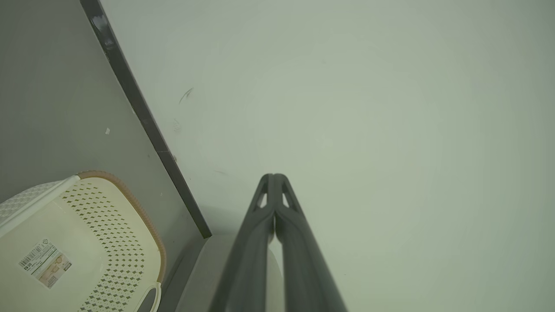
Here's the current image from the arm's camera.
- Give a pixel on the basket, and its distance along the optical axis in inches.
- (112, 225), 17 inches
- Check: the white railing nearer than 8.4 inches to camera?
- Not in frame
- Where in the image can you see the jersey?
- Not in this picture
